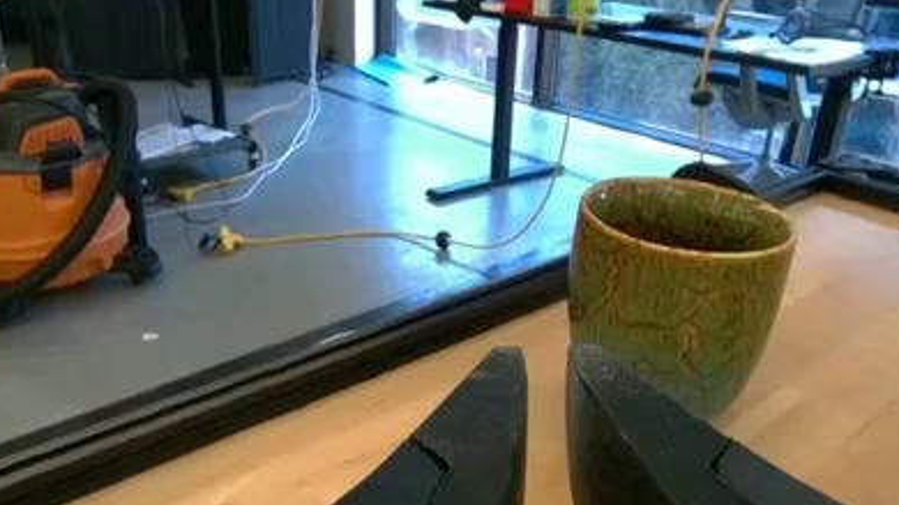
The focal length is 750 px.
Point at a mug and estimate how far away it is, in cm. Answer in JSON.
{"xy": [683, 291], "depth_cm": 31.8}
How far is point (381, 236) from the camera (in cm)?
293.6
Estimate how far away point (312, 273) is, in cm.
260.3
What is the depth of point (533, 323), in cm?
48.5
